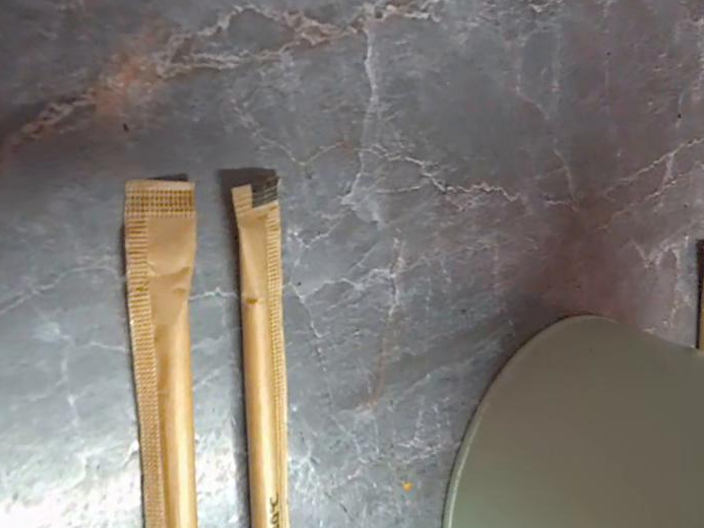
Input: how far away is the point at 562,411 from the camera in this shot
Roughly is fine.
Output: 203 millimetres
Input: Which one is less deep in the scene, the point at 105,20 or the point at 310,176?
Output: the point at 105,20
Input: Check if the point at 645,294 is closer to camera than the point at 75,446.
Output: no
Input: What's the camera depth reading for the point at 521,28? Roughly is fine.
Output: 195 millimetres
